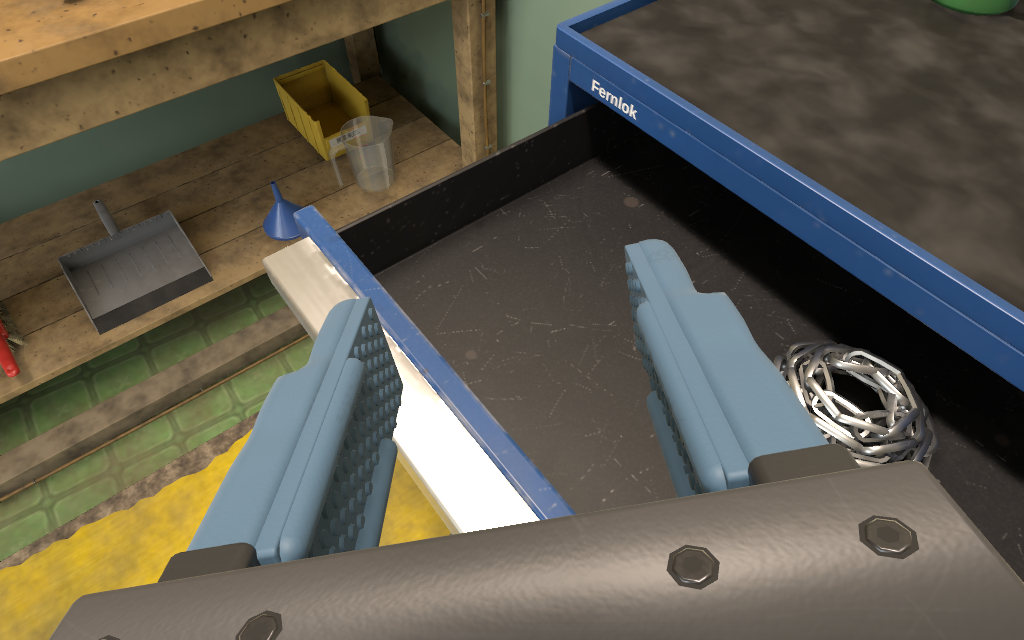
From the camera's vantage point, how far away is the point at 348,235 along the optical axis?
44.2 centimetres

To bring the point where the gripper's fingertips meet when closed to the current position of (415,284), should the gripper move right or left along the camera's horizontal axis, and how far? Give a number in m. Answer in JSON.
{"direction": "left", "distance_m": 0.074}

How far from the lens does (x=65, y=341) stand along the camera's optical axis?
1261 millimetres

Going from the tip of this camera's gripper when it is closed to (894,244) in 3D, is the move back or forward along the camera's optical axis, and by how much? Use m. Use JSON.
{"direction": "forward", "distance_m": 0.199}

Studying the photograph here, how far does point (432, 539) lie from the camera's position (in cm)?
6.8

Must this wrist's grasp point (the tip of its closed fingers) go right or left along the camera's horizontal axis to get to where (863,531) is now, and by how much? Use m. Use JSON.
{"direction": "right", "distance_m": 0.034}

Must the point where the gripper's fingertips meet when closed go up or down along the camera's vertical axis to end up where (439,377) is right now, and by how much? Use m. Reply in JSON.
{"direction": "down", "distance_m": 0.032}

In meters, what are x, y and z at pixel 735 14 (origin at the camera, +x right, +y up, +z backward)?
(0.189, 0.258, -0.522)

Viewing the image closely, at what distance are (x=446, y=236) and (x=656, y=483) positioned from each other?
0.844 ft

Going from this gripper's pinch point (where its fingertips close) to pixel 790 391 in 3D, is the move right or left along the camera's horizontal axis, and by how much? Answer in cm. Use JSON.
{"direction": "right", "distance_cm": 4.2}

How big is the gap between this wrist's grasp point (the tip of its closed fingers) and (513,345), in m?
0.30

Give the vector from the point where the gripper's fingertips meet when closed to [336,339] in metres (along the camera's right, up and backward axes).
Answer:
(-0.036, -0.004, 0.021)

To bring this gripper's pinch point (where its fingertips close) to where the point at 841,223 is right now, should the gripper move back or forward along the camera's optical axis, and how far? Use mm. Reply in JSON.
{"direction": "forward", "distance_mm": 219}

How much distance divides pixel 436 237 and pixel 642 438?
0.23 metres

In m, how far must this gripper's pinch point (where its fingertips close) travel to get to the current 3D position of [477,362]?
0.29

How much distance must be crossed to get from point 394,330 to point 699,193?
0.32 metres

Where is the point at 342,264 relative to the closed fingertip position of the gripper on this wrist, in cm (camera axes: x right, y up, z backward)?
(-10.5, 3.5, -23.6)

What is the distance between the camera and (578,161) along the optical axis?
1.847 feet

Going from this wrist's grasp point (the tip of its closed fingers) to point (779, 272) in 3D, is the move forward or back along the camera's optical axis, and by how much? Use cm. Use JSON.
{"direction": "forward", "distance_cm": 33.9}

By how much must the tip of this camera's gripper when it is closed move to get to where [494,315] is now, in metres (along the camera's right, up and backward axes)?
(-0.012, 0.003, -0.311)
